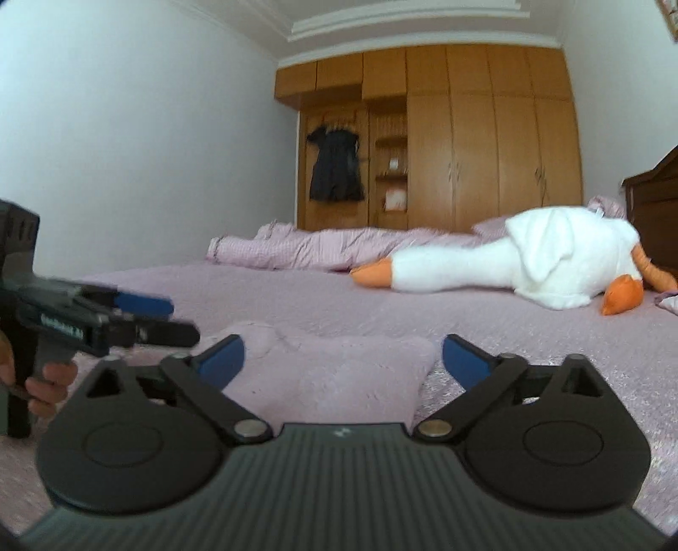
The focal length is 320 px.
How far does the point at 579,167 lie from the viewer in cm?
219.7

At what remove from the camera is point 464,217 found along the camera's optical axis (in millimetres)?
2694

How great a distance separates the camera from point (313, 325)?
0.547 m

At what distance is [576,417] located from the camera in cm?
5.0

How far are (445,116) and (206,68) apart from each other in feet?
7.519

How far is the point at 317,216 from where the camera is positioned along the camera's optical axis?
3.958 meters

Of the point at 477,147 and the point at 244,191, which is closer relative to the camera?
the point at 477,147

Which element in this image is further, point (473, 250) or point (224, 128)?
point (224, 128)

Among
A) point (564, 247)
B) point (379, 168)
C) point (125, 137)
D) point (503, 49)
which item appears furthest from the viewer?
point (379, 168)

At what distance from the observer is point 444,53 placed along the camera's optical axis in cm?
253.2

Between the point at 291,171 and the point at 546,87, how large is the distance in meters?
3.120

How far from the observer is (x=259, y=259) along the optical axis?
3.775 feet

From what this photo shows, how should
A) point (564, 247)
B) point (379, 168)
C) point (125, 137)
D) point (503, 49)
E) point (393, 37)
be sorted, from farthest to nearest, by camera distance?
point (379, 168)
point (393, 37)
point (503, 49)
point (125, 137)
point (564, 247)

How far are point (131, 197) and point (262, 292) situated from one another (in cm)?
183.8

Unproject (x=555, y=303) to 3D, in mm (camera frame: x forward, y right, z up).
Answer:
(635, 504, -95)

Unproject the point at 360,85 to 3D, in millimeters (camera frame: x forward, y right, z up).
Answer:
(3000, 158, 1905)

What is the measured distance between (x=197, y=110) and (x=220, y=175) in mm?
667

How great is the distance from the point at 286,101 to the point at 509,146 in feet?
8.609

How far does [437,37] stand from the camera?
2524 millimetres

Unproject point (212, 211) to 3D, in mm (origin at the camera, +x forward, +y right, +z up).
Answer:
(2694, -1221, 479)

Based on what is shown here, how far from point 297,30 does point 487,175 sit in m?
2.424

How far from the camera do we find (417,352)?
331 mm
